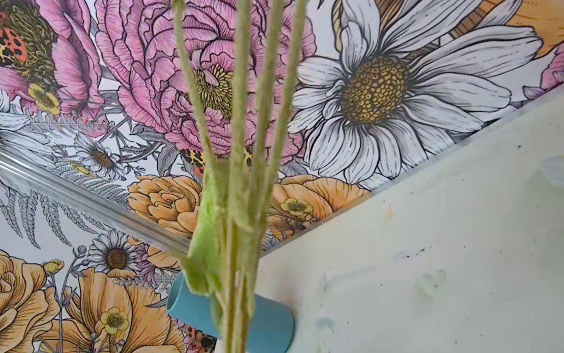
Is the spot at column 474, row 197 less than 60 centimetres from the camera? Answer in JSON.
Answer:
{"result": true}
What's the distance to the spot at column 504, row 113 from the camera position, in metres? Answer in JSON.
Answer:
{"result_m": 0.51}
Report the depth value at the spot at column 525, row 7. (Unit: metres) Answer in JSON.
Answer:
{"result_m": 0.42}
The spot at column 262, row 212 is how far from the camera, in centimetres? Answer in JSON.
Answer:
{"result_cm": 10}
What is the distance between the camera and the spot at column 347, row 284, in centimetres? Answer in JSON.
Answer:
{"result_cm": 56}
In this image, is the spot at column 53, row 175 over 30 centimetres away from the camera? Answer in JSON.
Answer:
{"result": true}
